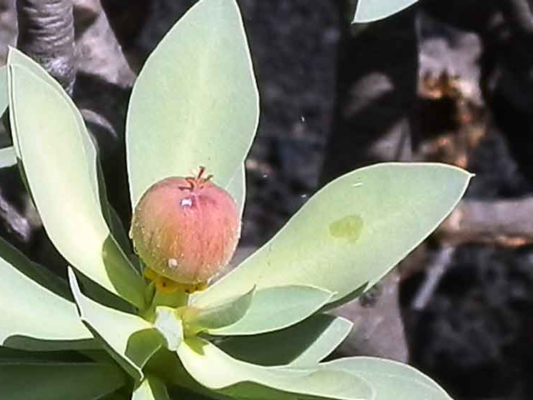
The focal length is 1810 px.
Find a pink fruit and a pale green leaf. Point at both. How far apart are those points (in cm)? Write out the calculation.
Pink fruit: at (186, 228), depth ≈ 32.2 cm
Pale green leaf: at (350, 231), depth ≈ 33.7 cm
Gap across the image ≈ 3.1 cm
Depth gap = 33.7 - 32.2 = 1.5 cm
Straight-line distance = √(gap across the image² + depth gap²) = √(3.1² + 1.5²) = 3.4 cm
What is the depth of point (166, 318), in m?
0.329
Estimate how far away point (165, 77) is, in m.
0.344
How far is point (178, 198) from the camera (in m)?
0.320
